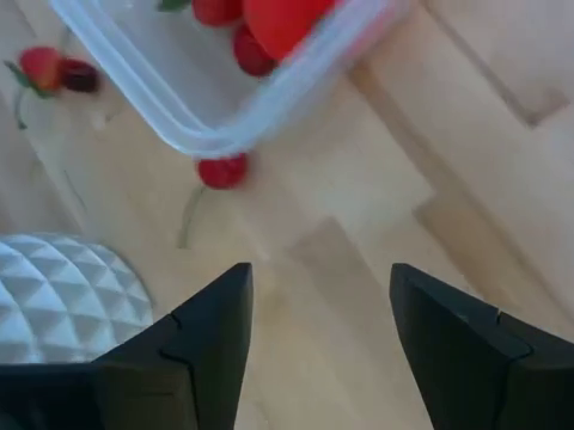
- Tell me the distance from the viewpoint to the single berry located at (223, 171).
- Roughly 18.4cm from the viewpoint.
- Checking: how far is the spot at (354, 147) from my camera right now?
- It's roughly 17.9cm from the lens.
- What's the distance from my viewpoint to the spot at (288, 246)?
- It's about 19.2cm away.
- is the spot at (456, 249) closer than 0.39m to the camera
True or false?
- True.
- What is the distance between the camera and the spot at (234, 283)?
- Around 9.0cm.
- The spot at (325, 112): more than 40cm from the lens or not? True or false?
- False.
